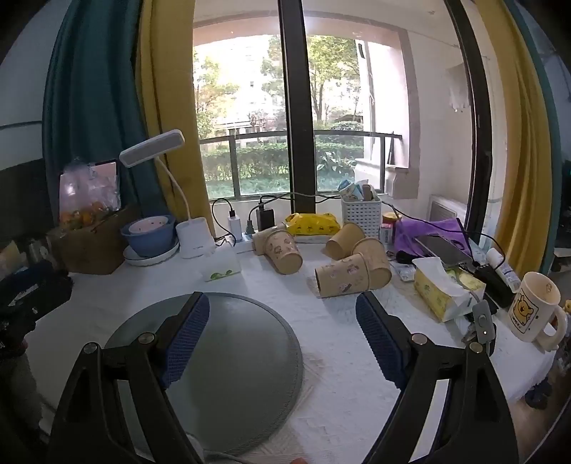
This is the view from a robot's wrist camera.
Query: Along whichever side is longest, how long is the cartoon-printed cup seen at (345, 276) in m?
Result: 0.085
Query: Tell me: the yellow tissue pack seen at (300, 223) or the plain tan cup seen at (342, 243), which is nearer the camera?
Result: plain tan cup
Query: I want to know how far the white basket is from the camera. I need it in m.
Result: 0.517
